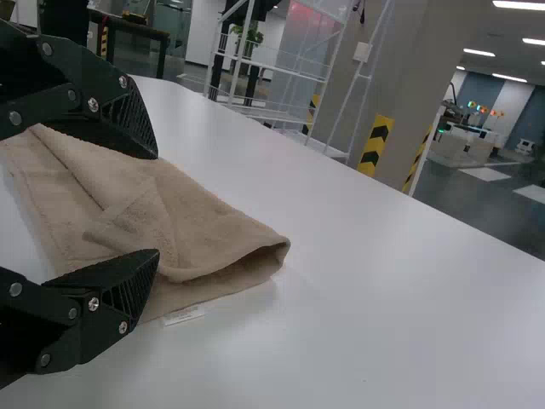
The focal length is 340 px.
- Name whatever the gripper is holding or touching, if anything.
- Possibly touching the beige cloth, but not clearly gripping it
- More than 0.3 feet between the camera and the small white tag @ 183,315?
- Yes.
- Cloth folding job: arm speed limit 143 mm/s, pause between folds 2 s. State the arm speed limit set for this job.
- 143 mm/s
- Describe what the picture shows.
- A black two-fingered gripper reaches over a folded beige cloth on a white table, with a white metal frame, pillars with yellow and black stripes and an indoor workspace in the background.
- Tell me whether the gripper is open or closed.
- The gripper is open, with a clear gap between its two fingers.
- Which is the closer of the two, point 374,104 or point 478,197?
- Point 374,104.
